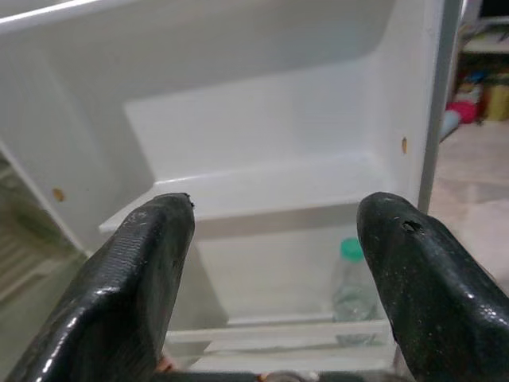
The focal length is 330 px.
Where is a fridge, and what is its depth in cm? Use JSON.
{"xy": [276, 111], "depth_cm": 34.1}
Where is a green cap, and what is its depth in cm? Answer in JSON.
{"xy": [352, 254], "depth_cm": 43.5}
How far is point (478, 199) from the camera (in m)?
1.159
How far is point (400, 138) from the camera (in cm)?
30.5
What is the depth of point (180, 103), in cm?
34.7
